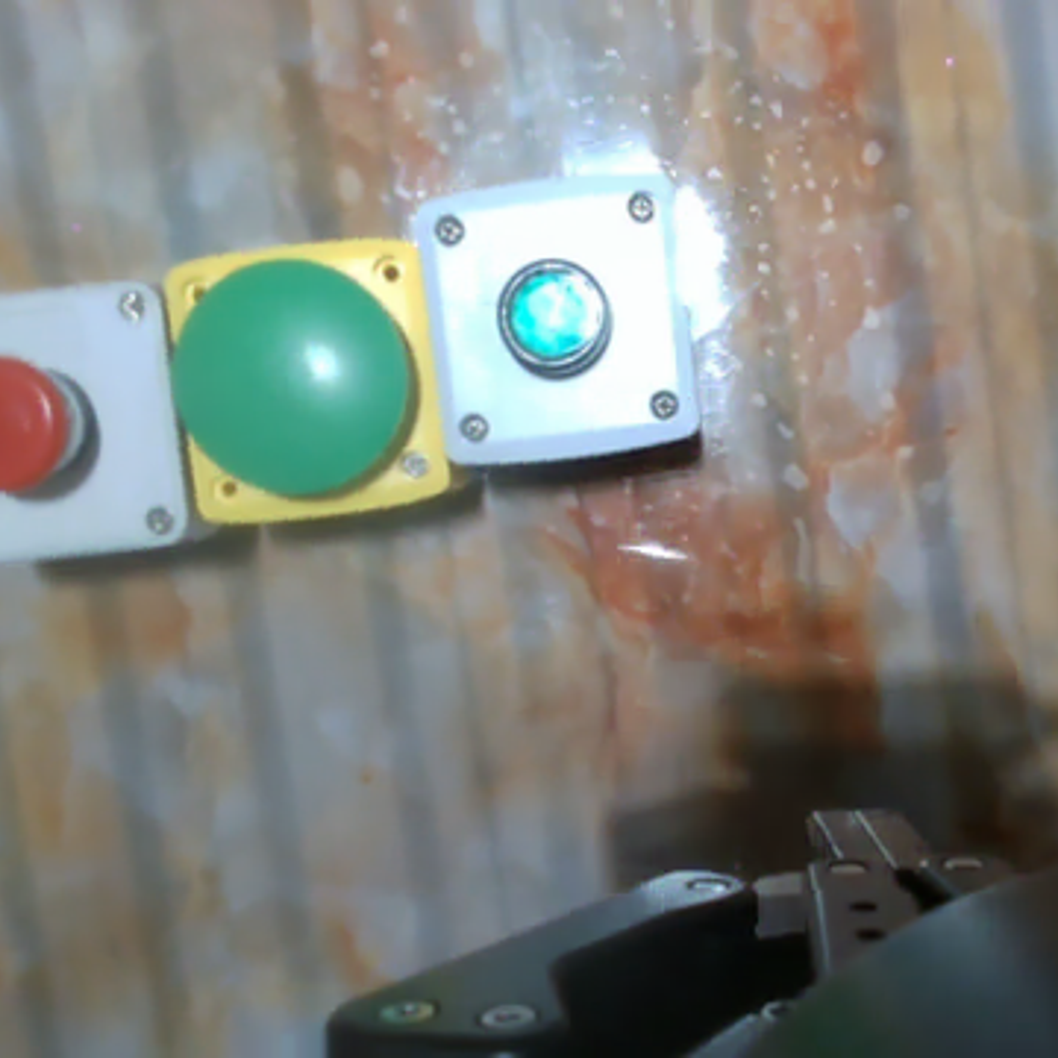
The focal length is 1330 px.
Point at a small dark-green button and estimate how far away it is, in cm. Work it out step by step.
Location: (295, 383)
Edges: (206, 293), (378, 465)
Apparent size = √((378 − 206)² + (465 − 293)²) = 243 px
True size ≈ 6.2 cm
Depth = focal length × true size ÷ apparent size = 1330 × 6.2 ÷ 243 = 33.9 cm
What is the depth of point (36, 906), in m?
0.443
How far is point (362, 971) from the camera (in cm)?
44.3
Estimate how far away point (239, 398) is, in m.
0.344
